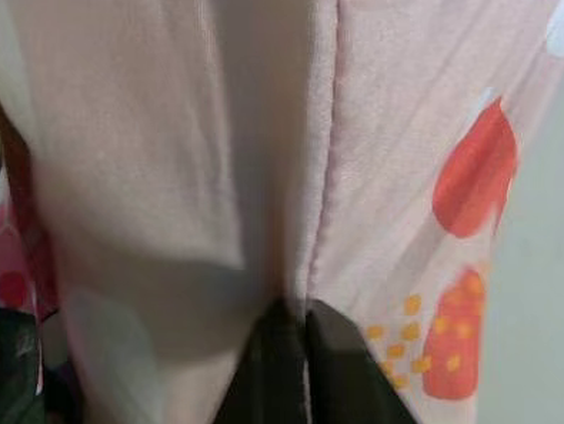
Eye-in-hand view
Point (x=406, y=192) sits 11 centimeters from the camera.
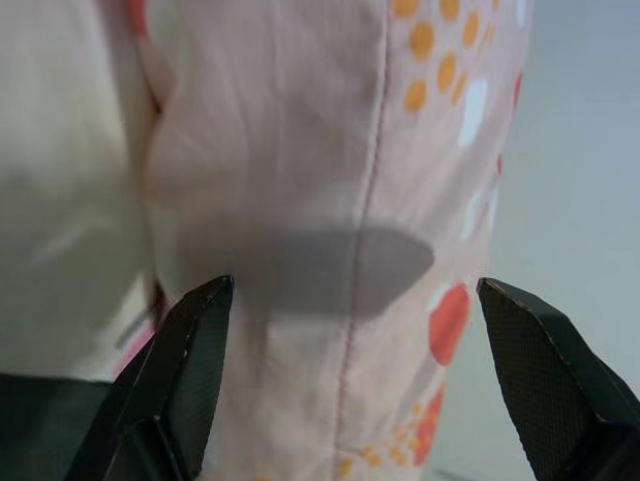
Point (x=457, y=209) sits 13 centimeters from the camera.
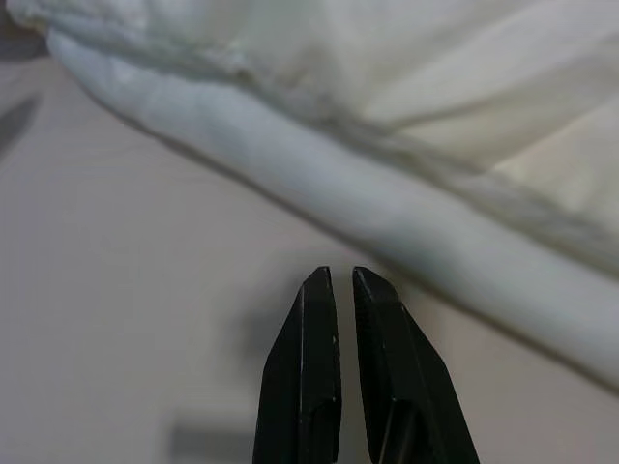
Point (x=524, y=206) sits 9 centimeters from the camera.
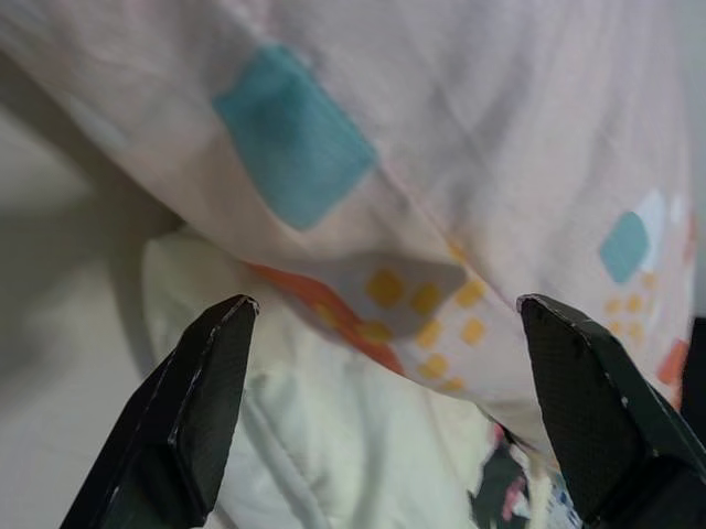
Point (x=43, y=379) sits 14 centimeters from the camera.
